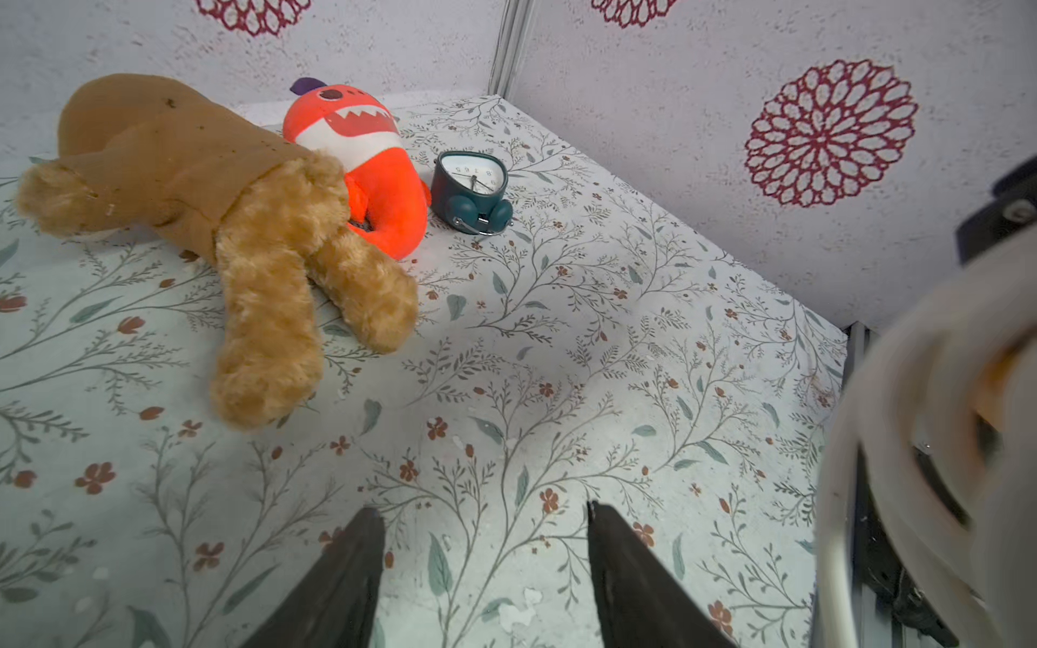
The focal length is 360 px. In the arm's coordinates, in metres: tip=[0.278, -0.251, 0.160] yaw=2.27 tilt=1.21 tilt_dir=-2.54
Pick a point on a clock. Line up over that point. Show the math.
Clock: at (470, 179)
Where the gripper would land: (426, 603)
Gap right in the image ≈ -0.001 m
Gap up in the image ≈ 0.358 m
Image right, in the arm's axes = (cos(yaw), sin(yaw)) = (cos(2.27), sin(2.27)) = (-0.644, 0.765)
Image up, in the arm's axes = (-sin(yaw), cos(yaw)) = (-0.765, -0.644)
Move = gap right × image right + gap up × image up = -0.001 × (-0.644, 0.765) + 0.358 × (-0.765, -0.644) = (-0.273, -0.231) m
Target = tip + move = (0.278, -0.251) + (-0.273, -0.231) = (0.005, -0.482) m
Length of the move = √((-0.273)² + (-0.231)²) = 0.358 m
Lined up already (within 0.02 m)? 0.358 ≥ 0.02, so no
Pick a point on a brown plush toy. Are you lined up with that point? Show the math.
Brown plush toy: at (163, 160)
Where the gripper would land: (426, 603)
Gap right in the image ≈ -0.202 m
Gap up in the image ≈ 0.200 m
Image right, in the arm's axes = (cos(yaw), sin(yaw)) = (cos(2.27), sin(2.27)) = (-0.644, 0.765)
Image up, in the arm's axes = (-sin(yaw), cos(yaw)) = (-0.765, -0.644)
Move = gap right × image right + gap up × image up = -0.202 × (-0.644, 0.765) + 0.200 × (-0.765, -0.644) = (-0.023, -0.283) m
Target = tip + move = (0.278, -0.251) + (-0.023, -0.283) = (0.255, -0.534) m
Length of the move = √((-0.023)² + (-0.283)²) = 0.284 m
Lined up (within 0.02 m)? 0.284 ≥ 0.02, so no
